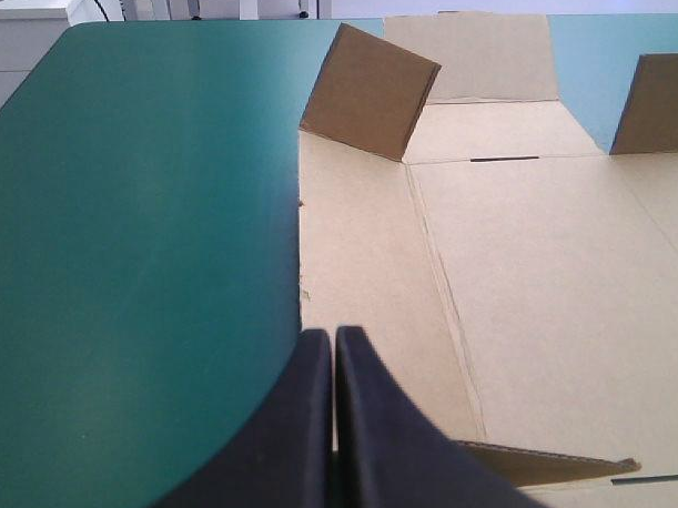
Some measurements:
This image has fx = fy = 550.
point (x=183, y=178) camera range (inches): 17.9
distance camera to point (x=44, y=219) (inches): 16.4
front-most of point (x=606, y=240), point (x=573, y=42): point (x=606, y=240)
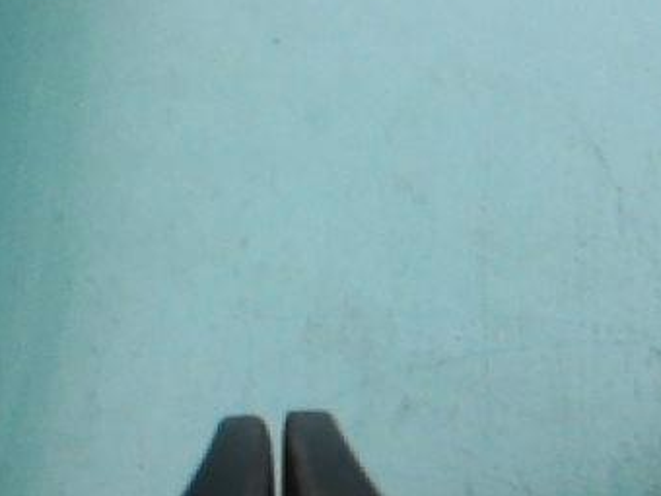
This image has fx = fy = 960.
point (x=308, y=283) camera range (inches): 13.2
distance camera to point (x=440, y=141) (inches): 14.9
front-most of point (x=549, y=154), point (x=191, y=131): point (x=191, y=131)
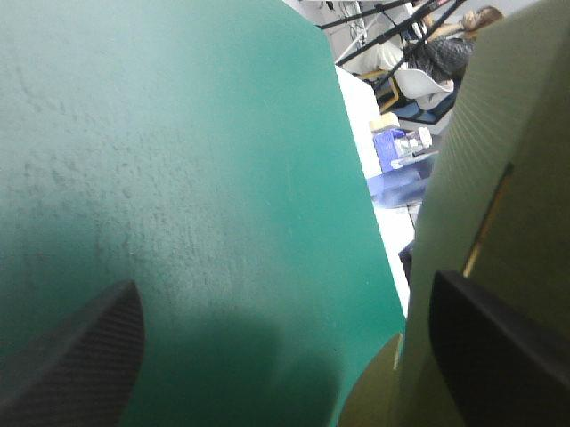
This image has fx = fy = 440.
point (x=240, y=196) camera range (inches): 19.7
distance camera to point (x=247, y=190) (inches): 20.3
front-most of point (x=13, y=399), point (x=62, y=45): point (x=13, y=399)
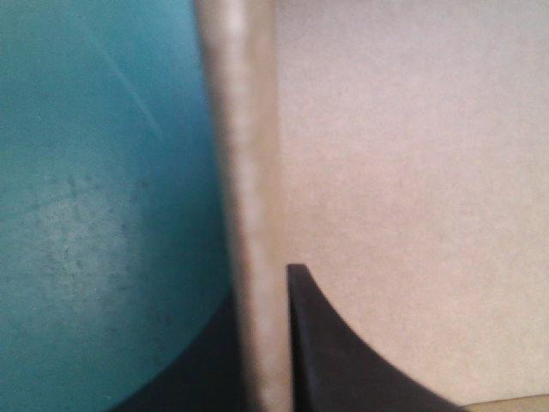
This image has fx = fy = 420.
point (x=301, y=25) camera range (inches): 6.1
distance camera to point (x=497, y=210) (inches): 6.7
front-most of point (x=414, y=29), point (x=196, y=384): point (x=196, y=384)
